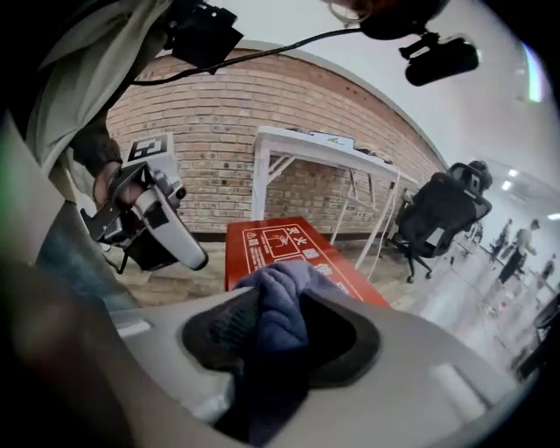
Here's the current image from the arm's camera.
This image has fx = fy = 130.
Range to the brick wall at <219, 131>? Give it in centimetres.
71.5 cm

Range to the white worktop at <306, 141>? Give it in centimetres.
31.3 cm

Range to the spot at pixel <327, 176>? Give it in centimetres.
102.0 cm

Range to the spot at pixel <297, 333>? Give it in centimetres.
8.3 cm

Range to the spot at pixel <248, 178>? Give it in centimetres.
90.5 cm

